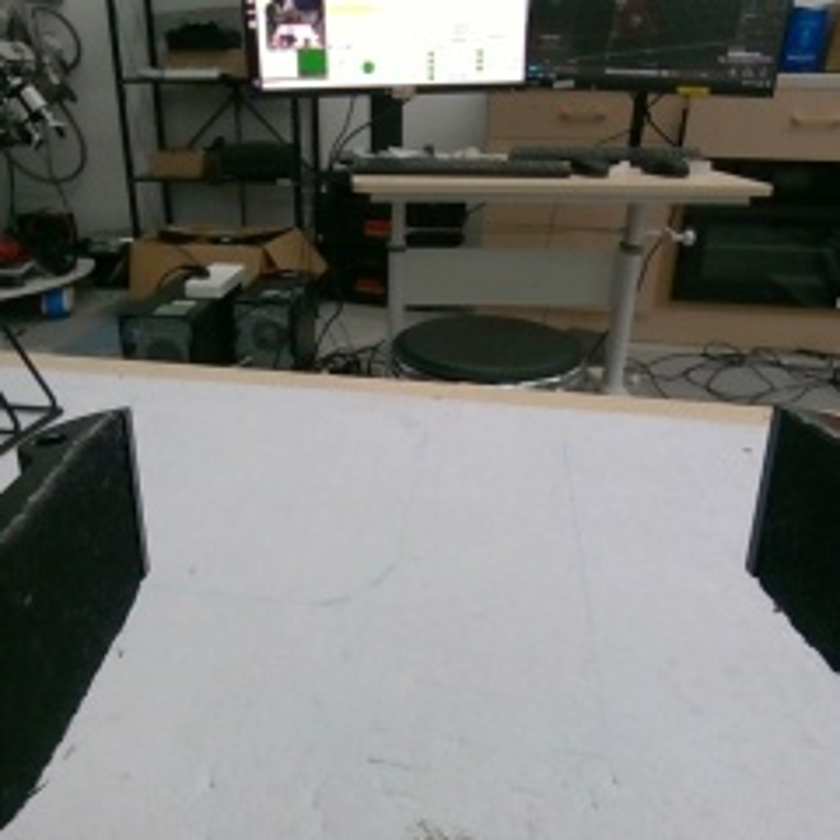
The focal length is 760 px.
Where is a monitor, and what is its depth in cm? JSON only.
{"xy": [694, 47], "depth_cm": 163.4}
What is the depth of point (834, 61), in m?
2.20
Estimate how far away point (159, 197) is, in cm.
336.2
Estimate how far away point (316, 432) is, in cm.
40.6
